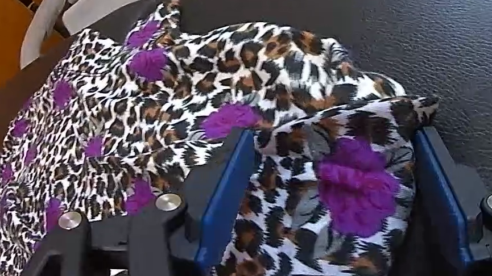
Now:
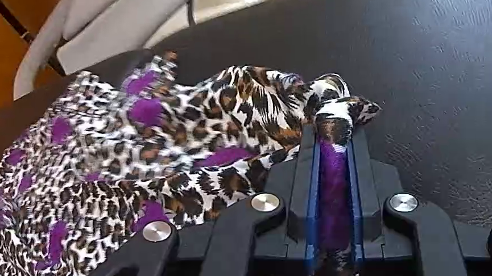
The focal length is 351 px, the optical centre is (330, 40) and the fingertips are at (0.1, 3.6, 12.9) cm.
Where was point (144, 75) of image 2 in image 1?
[145, 25]
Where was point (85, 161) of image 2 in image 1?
[88, 124]
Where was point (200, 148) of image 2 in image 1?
[204, 103]
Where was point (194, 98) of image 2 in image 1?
[204, 47]
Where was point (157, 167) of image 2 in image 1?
[158, 125]
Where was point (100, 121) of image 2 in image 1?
[102, 80]
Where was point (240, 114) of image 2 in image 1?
[263, 72]
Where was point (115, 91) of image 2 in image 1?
[117, 46]
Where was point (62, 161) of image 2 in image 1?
[65, 127]
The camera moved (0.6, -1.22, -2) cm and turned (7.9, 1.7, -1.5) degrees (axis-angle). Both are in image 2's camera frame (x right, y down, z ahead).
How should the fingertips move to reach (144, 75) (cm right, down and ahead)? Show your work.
Same point in image 1: (145, 25)
Lens distortion: too large to triangulate
Depth by eye ≈ 24.9 cm
Right of the camera ≈ -14.8 cm
Down from the camera ≈ 2.8 cm
Offset = (right, down, depth) − fingertips = (-14.8, 2.8, 24.9) − (0.1, 3.6, 12.9) = (-14.9, -0.8, 12.0) cm
Would closing now pinch that exact spot? no
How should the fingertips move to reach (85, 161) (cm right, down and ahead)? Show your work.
Same point in image 1: (88, 124)
Lens distortion: too large to triangulate
Depth by eye ≈ 21.0 cm
Right of the camera ≈ -18.9 cm
Down from the camera ≈ 9.3 cm
Offset = (right, down, depth) − fingertips = (-18.9, 9.3, 21.0) − (0.1, 3.6, 12.9) = (-19.0, 5.7, 8.1) cm
Would closing now pinch that exact spot? no
